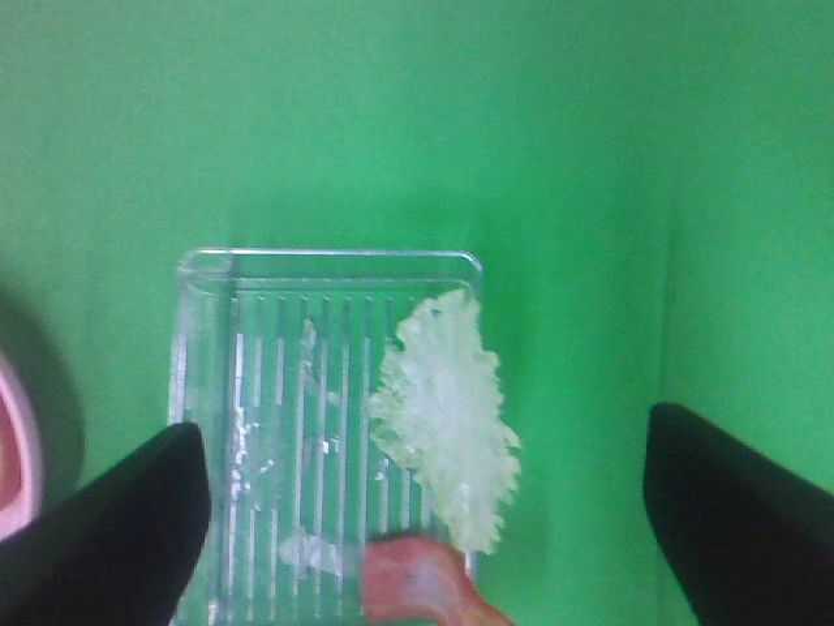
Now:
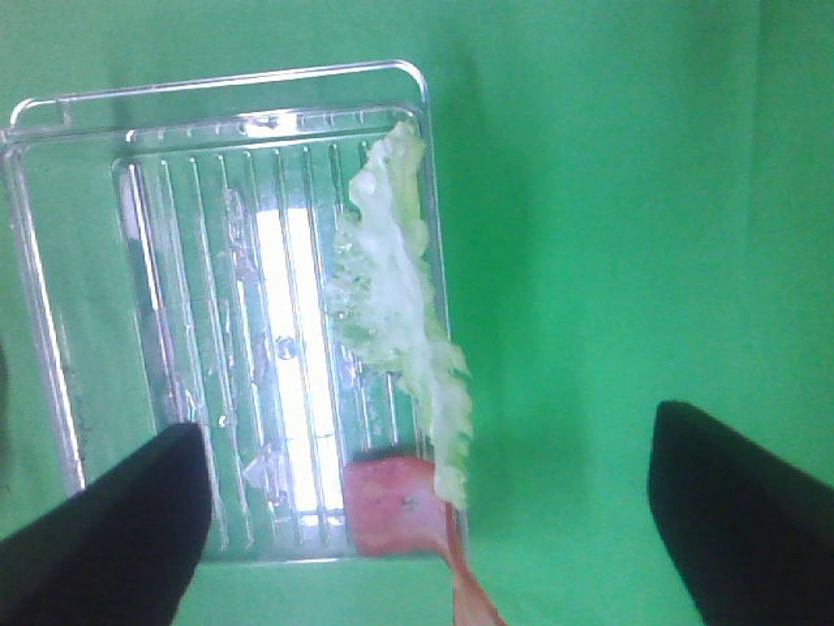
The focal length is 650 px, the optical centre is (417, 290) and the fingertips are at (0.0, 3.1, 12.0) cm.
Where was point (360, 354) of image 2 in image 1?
[389, 451]
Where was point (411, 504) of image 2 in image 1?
[413, 577]
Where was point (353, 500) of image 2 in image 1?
[368, 573]
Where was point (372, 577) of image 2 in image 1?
out of view
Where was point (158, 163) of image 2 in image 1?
[256, 298]
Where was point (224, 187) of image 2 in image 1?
[304, 319]
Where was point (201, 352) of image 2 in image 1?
[261, 445]
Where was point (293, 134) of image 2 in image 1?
[362, 287]
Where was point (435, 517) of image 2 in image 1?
[434, 587]
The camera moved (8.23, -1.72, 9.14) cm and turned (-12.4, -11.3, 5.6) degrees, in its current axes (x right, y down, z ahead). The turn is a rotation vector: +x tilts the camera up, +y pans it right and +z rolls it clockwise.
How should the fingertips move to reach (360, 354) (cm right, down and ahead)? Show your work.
Match in image 1: (389, 451)
Lens distortion: small
Corrected for the turn = (389, 451) rotated by (12.4, 11.3, -5.6) degrees = (526, 304)
Disparity in x = 526 - 360 = 166 px
Pixels from centre = 526 - 417 = 109 px
Depth = (focal length · move right - pixels from centre · move ahead) / disparity = (650 · 8.23 - 109 · 9.14) / 166 = (5349.5 - 996.26) / 166 = 4353.24 / 166 = 26.2 cm
Right of the camera = (x - centre x) · depth / focal length = (360 - 417) · 26.2 / 650 = -2.3 cm
Down from the camera = (y - centre y) · depth / focal length = (354 - 290) · 26.2 / 650 = 2.6 cm
From the fingertips = (right, down, depth) - fingertips = (-2.3, 2.6, 26.2) - (0.0, 3.1, 12.0) = (-2.3, -0.5, 14.2) cm
Would closing now pinch that exact spot? no
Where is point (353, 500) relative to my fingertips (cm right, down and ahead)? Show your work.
Match in image 1: (368, 573)
Lens distortion: small
Corrected for the turn = (368, 573) rotated by (12.4, 11.3, -5.6) degrees = (516, 416)
Disparity in x = 516 - 353 = 163 px
Pixels from centre = 516 - 417 = 99 px
Depth = (focal length · move right - pixels from centre · move ahead) / disparity = (650 · 8.23 - 99 · 9.14) / 163 = (5349.5 - 904.86) / 163 = 4444.64 / 163 = 27.3 cm
Right of the camera = (x - centre x) · depth / focal length = (353 - 417) · 27.3 / 650 = -2.7 cm
Down from the camera = (y - centre y) · depth / focal length = (500 - 290) · 27.3 / 650 = 8.8 cm
From the fingertips = (right, down, depth) - fingertips = (-2.7, 8.8, 27.3) - (0.0, 3.1, 12.0) = (-2.7, 5.7, 15.3) cm
Would closing now pinch that exact spot? no
